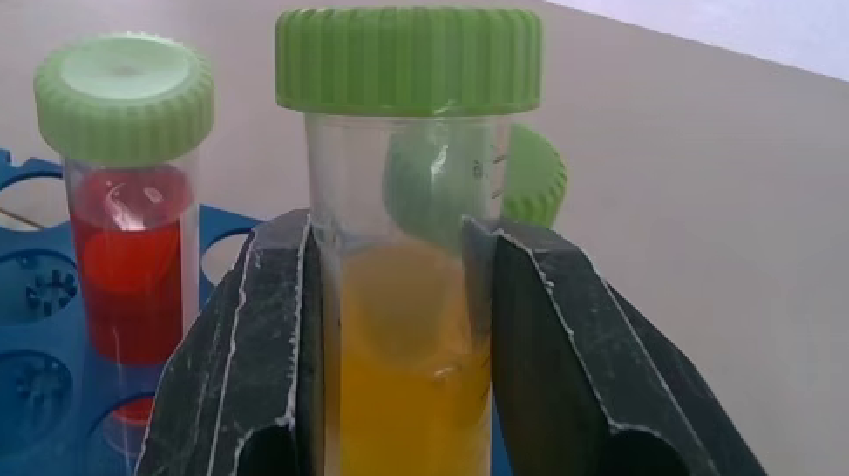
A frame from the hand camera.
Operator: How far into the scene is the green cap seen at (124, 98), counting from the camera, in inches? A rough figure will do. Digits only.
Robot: 5
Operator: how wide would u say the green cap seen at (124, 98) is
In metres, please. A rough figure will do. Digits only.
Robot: 0.03
